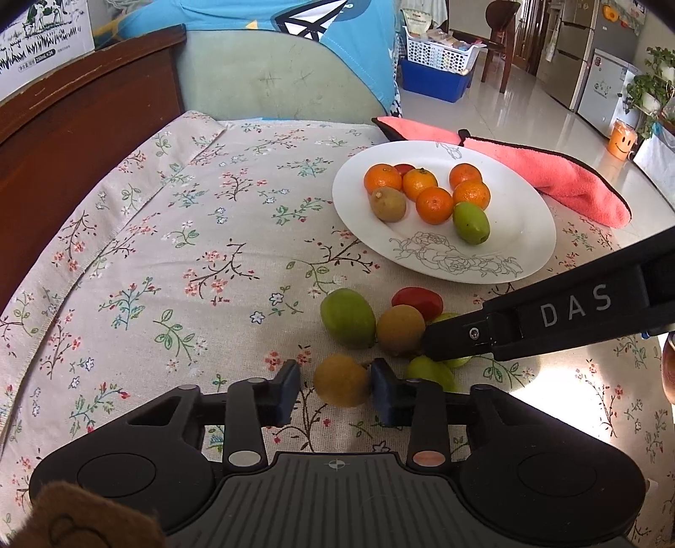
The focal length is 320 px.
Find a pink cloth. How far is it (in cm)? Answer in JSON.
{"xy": [561, 176], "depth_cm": 27.2}
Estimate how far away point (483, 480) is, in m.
0.051
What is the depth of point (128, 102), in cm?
26.2
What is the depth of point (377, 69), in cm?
33.9
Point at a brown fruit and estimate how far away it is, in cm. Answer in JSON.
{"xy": [400, 329], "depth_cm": 16.1}
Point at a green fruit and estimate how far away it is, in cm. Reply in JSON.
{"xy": [346, 318], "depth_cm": 16.6}
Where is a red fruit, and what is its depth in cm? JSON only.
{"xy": [417, 301], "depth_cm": 18.0}
